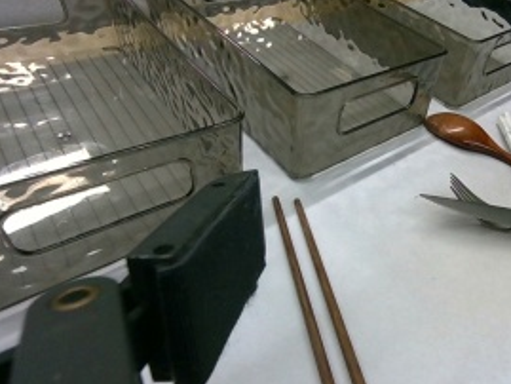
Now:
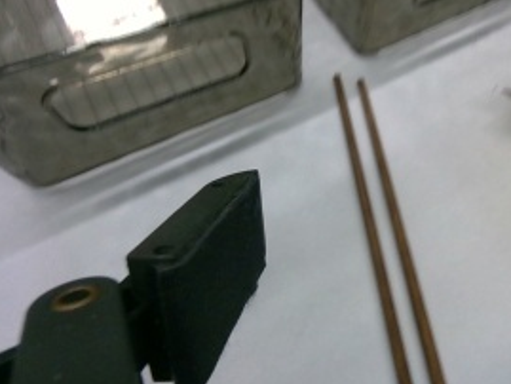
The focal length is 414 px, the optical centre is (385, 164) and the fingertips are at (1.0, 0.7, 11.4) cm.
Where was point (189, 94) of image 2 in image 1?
[133, 217]
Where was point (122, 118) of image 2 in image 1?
[67, 242]
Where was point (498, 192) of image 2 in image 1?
[429, 284]
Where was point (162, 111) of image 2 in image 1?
[106, 234]
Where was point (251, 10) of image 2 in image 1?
[196, 138]
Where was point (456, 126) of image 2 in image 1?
[385, 230]
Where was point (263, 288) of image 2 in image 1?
out of view
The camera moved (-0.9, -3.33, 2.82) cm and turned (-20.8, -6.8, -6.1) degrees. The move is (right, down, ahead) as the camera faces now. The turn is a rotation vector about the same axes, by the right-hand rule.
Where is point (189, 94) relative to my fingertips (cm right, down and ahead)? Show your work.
In image 1: (133, 217)
Lens distortion: small
With the camera's turn undone = (133, 217) rotated by (20.8, 6.8, 6.1) degrees = (194, 42)
Disparity in y = 42 - 94 = -52 px
Pixels from centre = 42 - 164 = -122 px
Depth = (focal length · move down - pixels from centre · move ahead) / disparity = (414 · (-3.33) - (-122) · 2.82) / (-52) = (-1378.62 - (-344.04)) / (-52) = -1034.58 / (-52) = 19.9 cm
Right of the camera = (x - centre x) · depth / focal length = (189 - 385) · 19.9 / 414 = -9.4 cm
Down from the camera = (y - centre y) · depth / focal length = (94 - 164) · 19.9 / 414 = -3.4 cm
Offset = (right, down, depth) - fingertips = (-9.4, -3.4, 19.9) - (1.0, 0.7, 11.4) = (-10.4, -4.1, 8.5) cm
Would the fingertips close on that exact spot? no
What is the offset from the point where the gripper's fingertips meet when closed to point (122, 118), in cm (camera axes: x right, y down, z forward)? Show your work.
In image 1: (67, 242)
Lens distortion: small
With the camera's turn undone = (67, 242) rotated by (20.8, 6.8, 6.1) degrees = (138, 60)
Disparity in y = 60 - 118 = -58 px
Pixels from centre = 60 - 164 = -104 px
Depth = (focal length · move down - pixels from centre · move ahead) / disparity = (414 · (-3.33) - (-104) · 2.82) / (-58) = (-1378.62 - (-293.28)) / (-58) = -1085.34 / (-58) = 18.7 cm
Right of the camera ≈ -12.0 cm
Down from the camera ≈ -2.1 cm
Offset = (right, down, depth) - fingertips = (-12.0, -2.1, 18.7) - (1.0, 0.7, 11.4) = (-13.0, -2.8, 7.3) cm
Would the fingertips close on that exact spot? no
